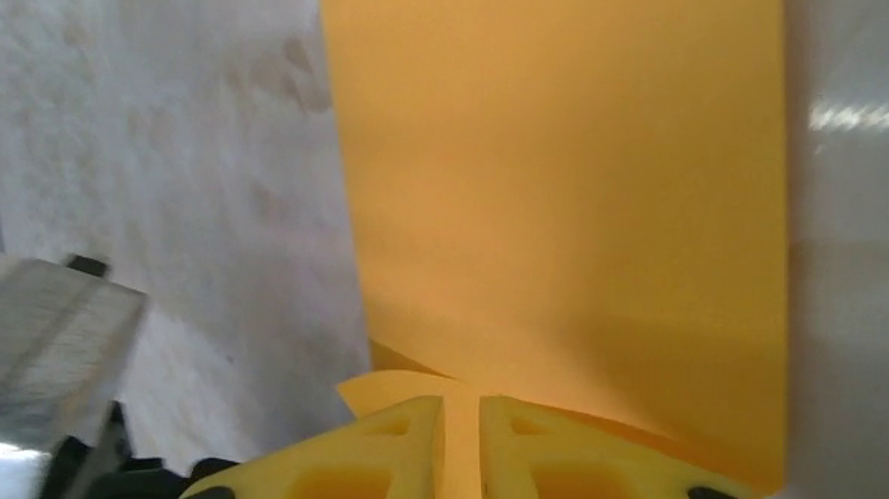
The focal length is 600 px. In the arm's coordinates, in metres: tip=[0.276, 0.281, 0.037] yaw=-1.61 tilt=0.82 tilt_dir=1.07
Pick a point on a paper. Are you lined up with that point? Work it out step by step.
Paper: at (582, 162)
Going straight down, the gripper lands at: (557, 375)
Error right in the image ≈ 0.005 m
Error up in the image ≈ 0.040 m
Image right, in the arm's axes = (cos(yaw), sin(yaw)) = (cos(-1.61), sin(-1.61)) = (-0.039, -0.999)
Image up, in the arm's axes = (-sin(yaw), cos(yaw)) = (0.999, -0.039)
Move = error right × image right + error up × image up = 0.005 × (-0.039, -0.999) + 0.040 × (0.999, -0.039) = (0.040, -0.007) m
New position = tip + move = (0.276, 0.281) + (0.040, -0.007) = (0.316, 0.274) m
Length of the move = √(0.040² + (-0.007)²) = 0.041 m
Lined up (within 0.02 m)? 0.041 ≥ 0.02, so no
